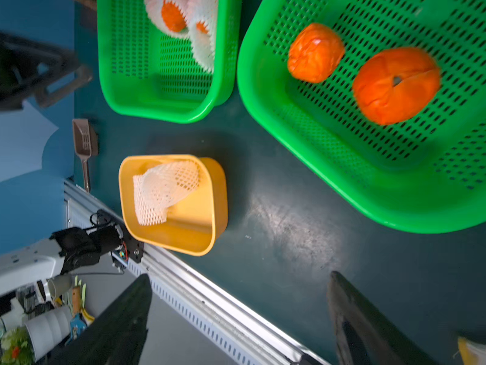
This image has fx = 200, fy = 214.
Distance between end-effector fingertips and the green basket near column 431, row 174? Say it as you would aloud.
two hundred forty-six millimetres
